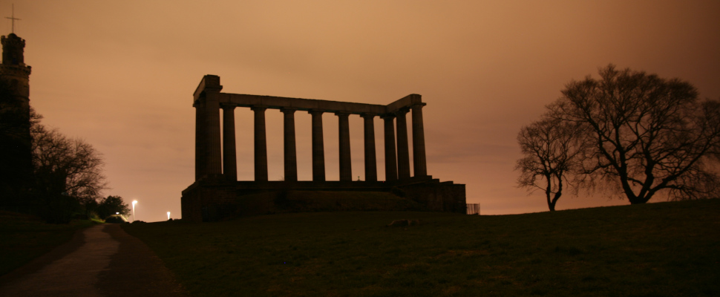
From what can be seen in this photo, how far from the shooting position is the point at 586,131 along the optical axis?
143ft

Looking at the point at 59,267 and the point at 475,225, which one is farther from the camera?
the point at 475,225

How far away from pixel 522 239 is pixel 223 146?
46108 mm

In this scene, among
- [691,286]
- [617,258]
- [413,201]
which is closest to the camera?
[691,286]

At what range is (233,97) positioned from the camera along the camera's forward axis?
5878 centimetres

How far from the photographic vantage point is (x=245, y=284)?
15.0m

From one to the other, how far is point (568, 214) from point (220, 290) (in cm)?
1643

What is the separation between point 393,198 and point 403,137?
1457 cm

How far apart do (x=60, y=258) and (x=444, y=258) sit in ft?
55.6

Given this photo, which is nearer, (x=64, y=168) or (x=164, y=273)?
(x=164, y=273)

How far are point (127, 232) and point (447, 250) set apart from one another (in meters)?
30.6

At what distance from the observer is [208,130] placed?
5359cm

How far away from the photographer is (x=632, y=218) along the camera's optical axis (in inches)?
725

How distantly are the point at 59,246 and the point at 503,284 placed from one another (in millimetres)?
25707

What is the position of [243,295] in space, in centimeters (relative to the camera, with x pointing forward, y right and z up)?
(1366, -320, -401)

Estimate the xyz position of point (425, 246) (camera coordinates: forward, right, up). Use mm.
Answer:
(18453, 2427, -3605)

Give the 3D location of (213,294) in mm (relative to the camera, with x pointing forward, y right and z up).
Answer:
(13875, -4072, -4051)

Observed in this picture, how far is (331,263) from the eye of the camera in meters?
17.3

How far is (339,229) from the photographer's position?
2842 cm

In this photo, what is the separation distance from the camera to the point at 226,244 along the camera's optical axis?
2430 centimetres

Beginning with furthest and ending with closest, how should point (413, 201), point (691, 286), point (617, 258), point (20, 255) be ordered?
1. point (413, 201)
2. point (20, 255)
3. point (617, 258)
4. point (691, 286)

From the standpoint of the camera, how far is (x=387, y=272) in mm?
14641

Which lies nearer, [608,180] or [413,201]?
[608,180]
